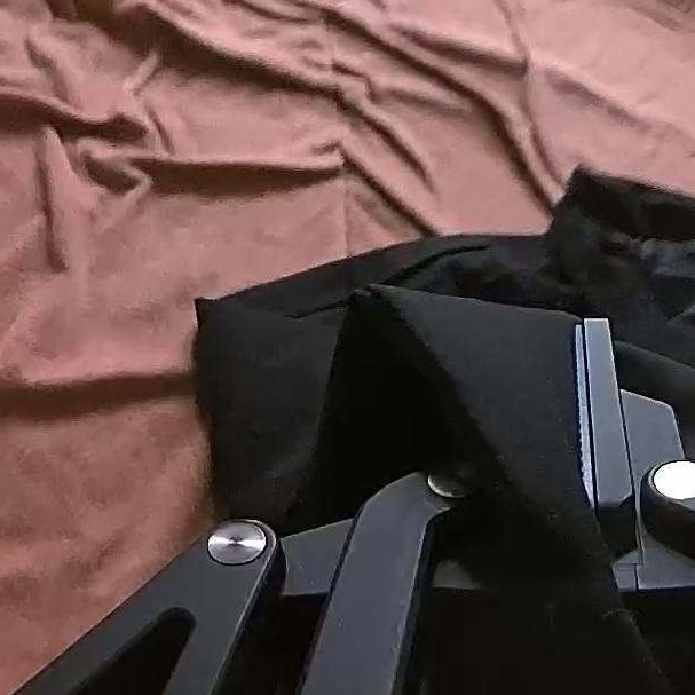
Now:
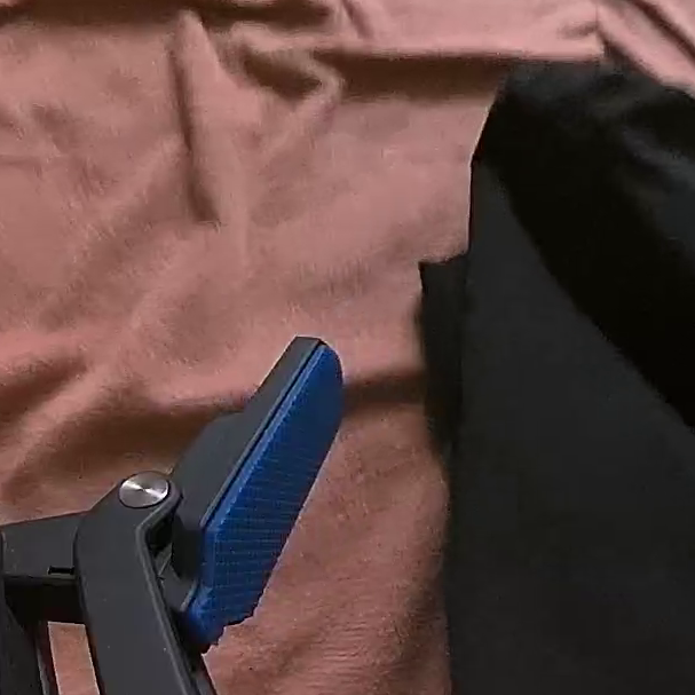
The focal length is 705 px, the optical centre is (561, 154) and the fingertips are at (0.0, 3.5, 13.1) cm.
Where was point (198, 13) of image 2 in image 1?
[56, 127]
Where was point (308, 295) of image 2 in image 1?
[124, 322]
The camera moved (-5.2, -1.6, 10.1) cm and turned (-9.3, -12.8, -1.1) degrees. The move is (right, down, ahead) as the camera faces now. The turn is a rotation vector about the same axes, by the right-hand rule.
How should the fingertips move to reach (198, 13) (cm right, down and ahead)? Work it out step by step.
In image 1: (56, 127)
Lens distortion: too large to triangulate
Estimated depth ≈ 23.4 cm
Right of the camera ≈ -13.5 cm
Down from the camera ≈ -5.3 cm
From the fingertips = (right, down, depth) - fingertips = (-13.5, -5.3, 23.4) - (0.0, 3.5, 13.1) = (-13.5, -8.8, 10.3) cm
Is that point where the fingertips would close? no
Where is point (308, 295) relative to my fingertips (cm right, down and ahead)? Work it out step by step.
In image 1: (124, 322)
Lens distortion: too large to triangulate
Estimated depth ≈ 18.7 cm
Right of the camera ≈ -7.1 cm
Down from the camera ≈ 4.0 cm
From the fingertips = (right, down, depth) - fingertips = (-7.1, 4.0, 18.7) - (0.0, 3.5, 13.1) = (-7.1, 0.5, 5.6) cm
Is that point where the fingertips would close? no
